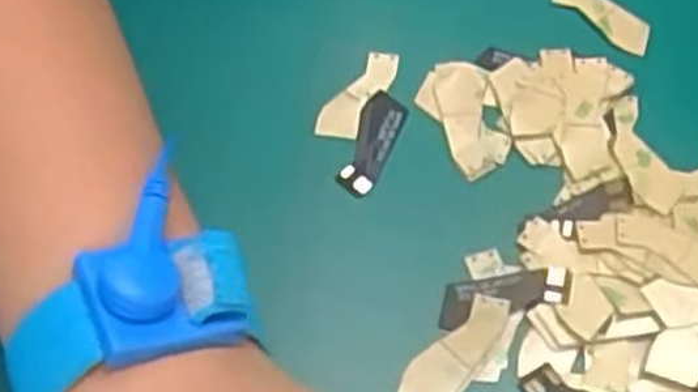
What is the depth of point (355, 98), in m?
0.32
